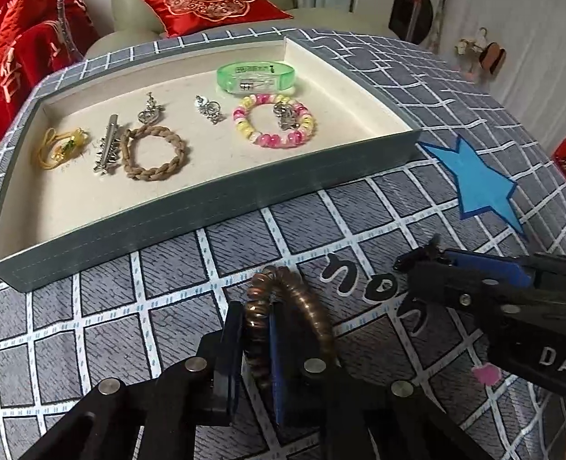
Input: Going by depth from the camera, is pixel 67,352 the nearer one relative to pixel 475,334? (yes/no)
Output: yes
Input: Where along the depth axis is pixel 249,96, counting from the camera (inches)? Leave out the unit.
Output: 8.6
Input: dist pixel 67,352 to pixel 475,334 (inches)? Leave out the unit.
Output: 8.9
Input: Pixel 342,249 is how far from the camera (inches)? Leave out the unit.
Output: 6.1
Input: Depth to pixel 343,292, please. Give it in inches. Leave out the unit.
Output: 5.5
